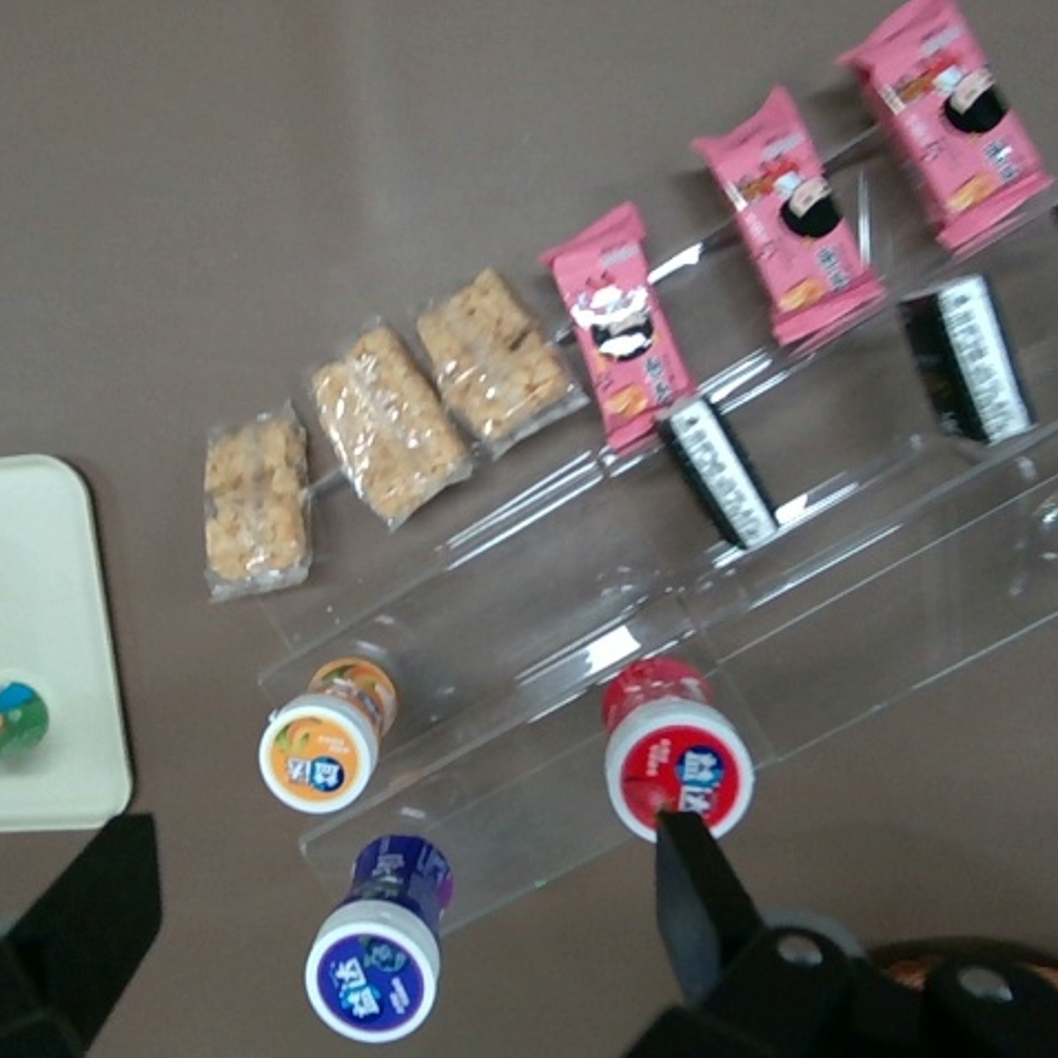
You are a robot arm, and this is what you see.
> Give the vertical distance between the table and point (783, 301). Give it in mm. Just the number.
64
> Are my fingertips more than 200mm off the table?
yes
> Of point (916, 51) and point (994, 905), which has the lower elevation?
point (994, 905)
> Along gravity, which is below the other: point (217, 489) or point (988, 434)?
point (217, 489)
